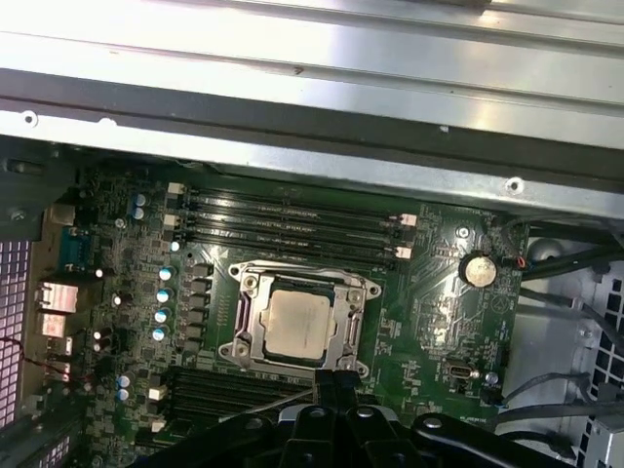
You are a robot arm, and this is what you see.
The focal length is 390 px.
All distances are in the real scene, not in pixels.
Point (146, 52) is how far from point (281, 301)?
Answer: 209 mm
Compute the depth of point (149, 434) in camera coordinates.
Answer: 267 mm
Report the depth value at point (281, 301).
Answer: 257 mm
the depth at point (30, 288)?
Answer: 234 mm
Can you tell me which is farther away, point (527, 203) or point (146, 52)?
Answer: point (146, 52)
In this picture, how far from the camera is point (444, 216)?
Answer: 258 mm
